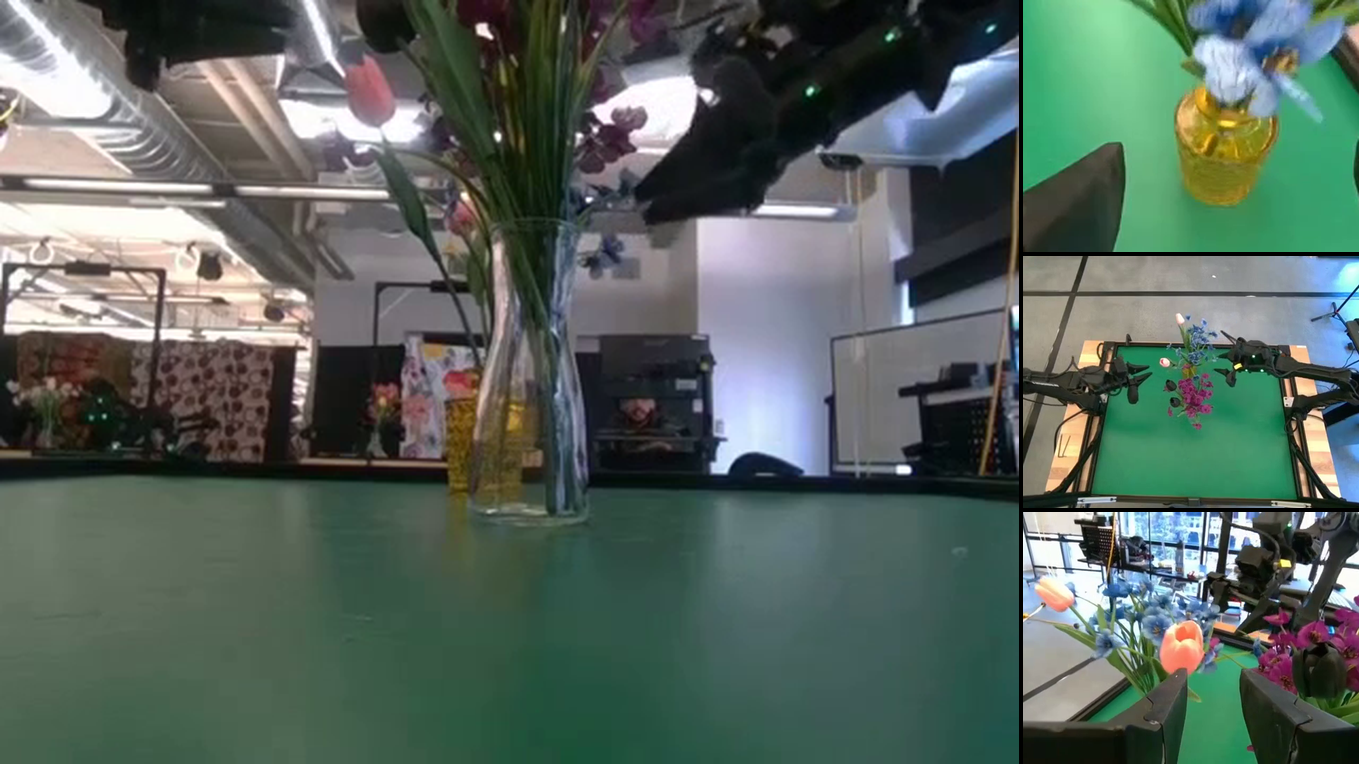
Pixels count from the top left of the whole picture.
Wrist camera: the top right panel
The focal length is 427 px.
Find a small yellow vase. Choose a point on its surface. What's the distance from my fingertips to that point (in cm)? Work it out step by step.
Where the fingertips would meet: at (1234, 164), depth ≈ 10.9 cm
Small yellow vase: at (1223, 143), depth ≈ 28.0 cm
Forward = object depth − fingertip depth = 28.0 − 10.9 = 17.1 cm
Right of the fingertips ≈ 0.9 cm
Down from the fingertips ≈ 1.6 cm
Distance = √(forward² + right² + down²) = √(17.1² + 0.9² + 1.6²) = 17.2 cm
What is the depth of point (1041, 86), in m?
0.41
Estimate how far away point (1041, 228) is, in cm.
6.3
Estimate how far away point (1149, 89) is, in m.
0.41
